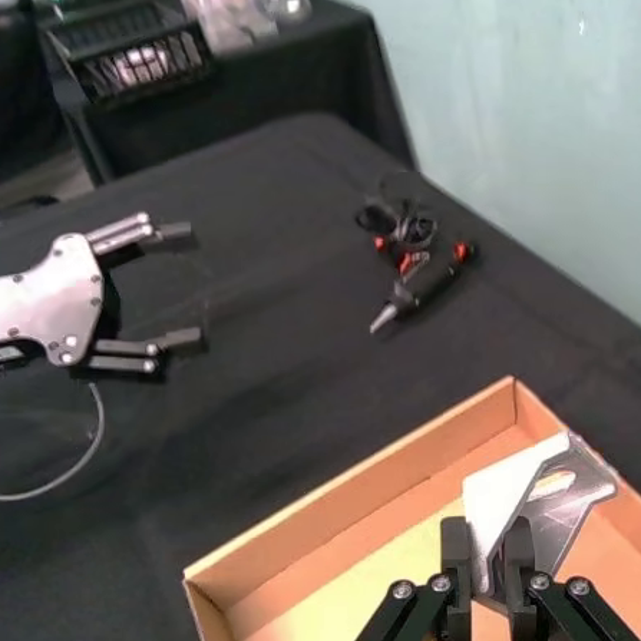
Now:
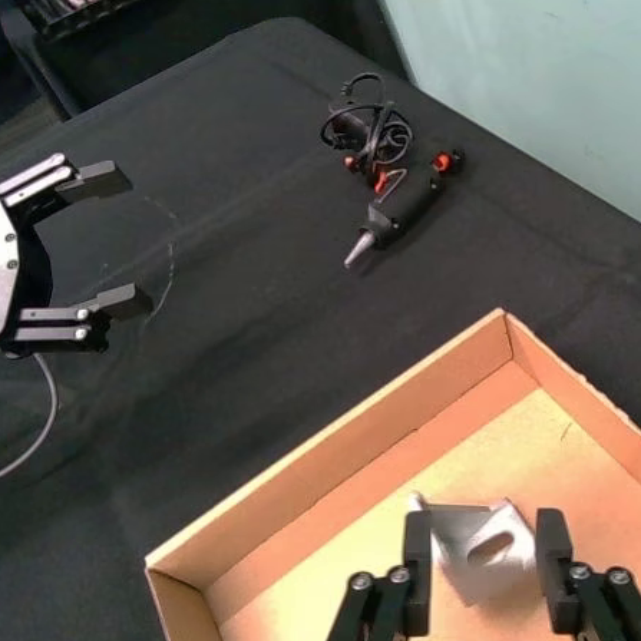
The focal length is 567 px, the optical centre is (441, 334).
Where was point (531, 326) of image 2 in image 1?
[537, 393]
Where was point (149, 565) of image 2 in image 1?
[187, 577]
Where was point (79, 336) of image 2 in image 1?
[147, 367]
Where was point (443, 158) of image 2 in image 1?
[461, 248]
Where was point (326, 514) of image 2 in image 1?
[343, 548]
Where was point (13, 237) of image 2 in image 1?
[98, 278]
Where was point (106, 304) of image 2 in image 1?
[173, 343]
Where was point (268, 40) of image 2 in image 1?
[305, 131]
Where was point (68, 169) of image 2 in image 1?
[149, 227]
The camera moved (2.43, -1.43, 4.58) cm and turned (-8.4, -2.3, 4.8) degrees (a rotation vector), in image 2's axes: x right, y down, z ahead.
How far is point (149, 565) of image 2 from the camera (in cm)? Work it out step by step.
In image 1: (187, 577)
Lens distortion: small
Corrected for the turn = (187, 577) rotated by (8.4, 2.3, -4.8) degrees = (242, 499)
Disparity in x = 242 - 149 = 93 px
Pixels from centre = 242 - 441 = -199 px
Depth = (focal length · move right - pixels from centre · move ahead) / disparity = (567 · 2.43 - (-199) · 4.58) / 93 = (1377.81 - (-911.42)) / 93 = 2289.23 / 93 = 24.6 cm
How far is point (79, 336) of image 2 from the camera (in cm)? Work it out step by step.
In image 1: (147, 367)
Lens distortion: small
Corrected for the turn = (147, 367) rotated by (8.4, 2.3, -4.8) degrees = (176, 307)
Disparity in x = 176 - 79 = 97 px
Pixels from centre = 176 - 441 = -265 px
Depth = (focal length · move right - pixels from centre · move ahead) / disparity = (567 · 2.43 - (-265) · 4.58) / 97 = (1377.81 - (-1213.7)) / 97 = 2591.51 / 97 = 26.7 cm
